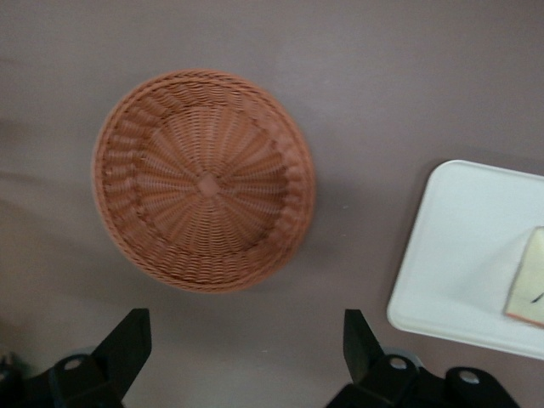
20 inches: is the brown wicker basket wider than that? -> no
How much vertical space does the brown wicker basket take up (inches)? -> As it sits, the brown wicker basket is 2.3 inches tall.
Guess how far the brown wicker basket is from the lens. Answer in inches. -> The photo places the brown wicker basket at a depth of 18.3 inches.
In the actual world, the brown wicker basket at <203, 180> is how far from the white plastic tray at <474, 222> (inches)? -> Taking depth into account, the brown wicker basket at <203, 180> and the white plastic tray at <474, 222> are 15.3 inches apart.
